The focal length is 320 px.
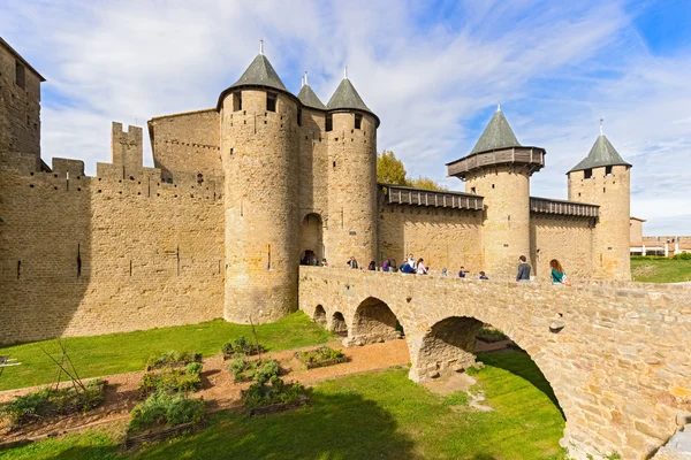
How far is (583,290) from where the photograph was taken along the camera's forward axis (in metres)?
6.02

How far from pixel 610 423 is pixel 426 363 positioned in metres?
4.85

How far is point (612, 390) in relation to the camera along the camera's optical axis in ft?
18.7

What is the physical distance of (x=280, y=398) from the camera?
8.38 m

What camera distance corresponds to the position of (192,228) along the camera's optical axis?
16750 millimetres

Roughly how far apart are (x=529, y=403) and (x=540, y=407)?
326mm

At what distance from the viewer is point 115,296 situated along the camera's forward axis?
15039mm

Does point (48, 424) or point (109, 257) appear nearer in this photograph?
point (48, 424)

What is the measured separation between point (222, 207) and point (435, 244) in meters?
13.8

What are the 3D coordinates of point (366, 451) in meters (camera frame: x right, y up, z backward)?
(0.44, -4.58, -6.71)

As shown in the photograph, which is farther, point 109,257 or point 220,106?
point 220,106

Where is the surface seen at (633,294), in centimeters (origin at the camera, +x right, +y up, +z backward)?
(475, -107, -535)

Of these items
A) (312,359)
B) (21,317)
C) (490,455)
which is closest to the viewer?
(490,455)

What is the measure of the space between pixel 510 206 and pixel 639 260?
24457 millimetres

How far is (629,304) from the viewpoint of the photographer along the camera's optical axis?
5395 millimetres

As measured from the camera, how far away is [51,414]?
7.77 metres

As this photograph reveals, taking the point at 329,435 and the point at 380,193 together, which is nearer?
the point at 329,435

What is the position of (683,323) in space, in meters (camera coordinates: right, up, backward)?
(5.06, -1.40, -4.86)

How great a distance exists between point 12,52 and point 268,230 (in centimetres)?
1326

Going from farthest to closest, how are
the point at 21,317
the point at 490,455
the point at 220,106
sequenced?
1. the point at 220,106
2. the point at 21,317
3. the point at 490,455

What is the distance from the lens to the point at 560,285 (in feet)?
21.1

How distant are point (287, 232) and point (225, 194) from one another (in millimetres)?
4063

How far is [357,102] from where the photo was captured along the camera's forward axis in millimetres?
19125
